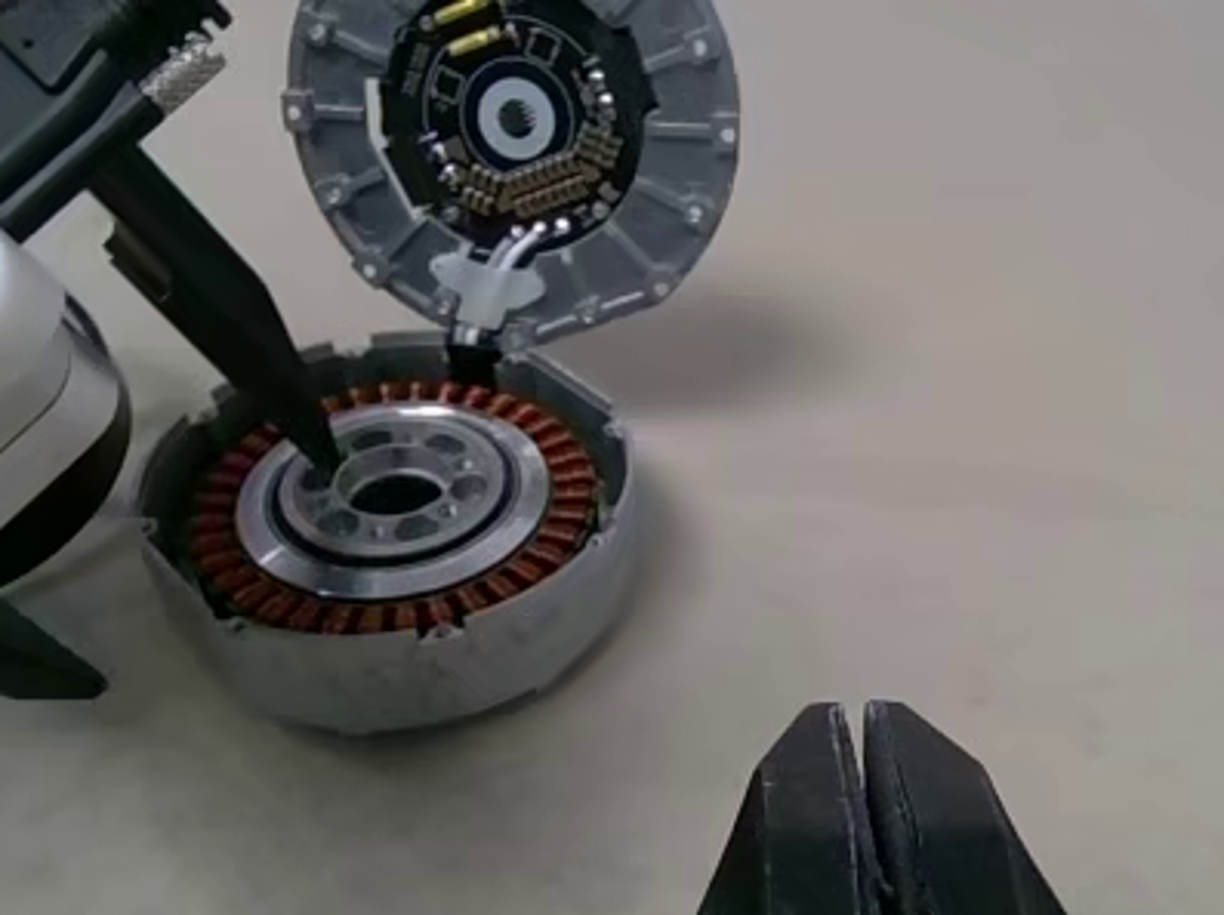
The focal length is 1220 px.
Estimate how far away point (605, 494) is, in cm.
22.6
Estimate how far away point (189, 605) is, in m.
0.197
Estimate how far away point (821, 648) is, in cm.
22.5
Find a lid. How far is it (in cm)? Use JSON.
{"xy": [510, 106], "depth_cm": 22.9}
